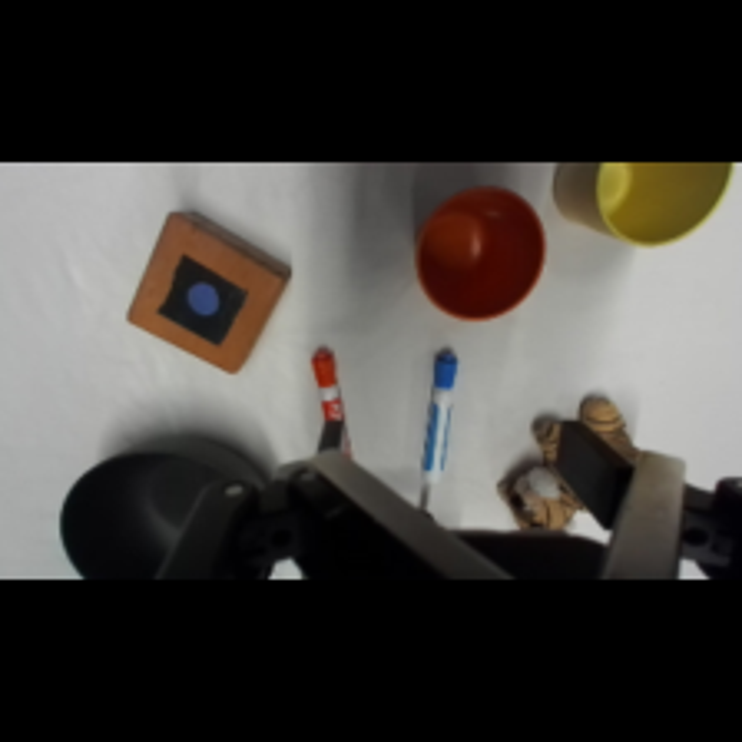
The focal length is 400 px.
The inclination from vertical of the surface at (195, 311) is 89 deg.
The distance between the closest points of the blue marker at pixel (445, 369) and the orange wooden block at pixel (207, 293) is 13.7 cm.
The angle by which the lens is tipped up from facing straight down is 19 deg.
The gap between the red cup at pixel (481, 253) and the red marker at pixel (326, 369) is 9.7 cm.
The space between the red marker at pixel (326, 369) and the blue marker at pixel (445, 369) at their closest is 7.0 cm.
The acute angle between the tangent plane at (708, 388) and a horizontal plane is 0 deg.
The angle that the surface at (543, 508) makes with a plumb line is 76 deg.
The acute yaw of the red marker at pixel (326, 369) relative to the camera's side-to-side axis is 80 deg.
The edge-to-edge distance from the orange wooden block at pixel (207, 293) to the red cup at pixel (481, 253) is 9.2 cm.
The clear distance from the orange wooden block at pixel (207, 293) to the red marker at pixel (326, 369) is 4.7 cm.
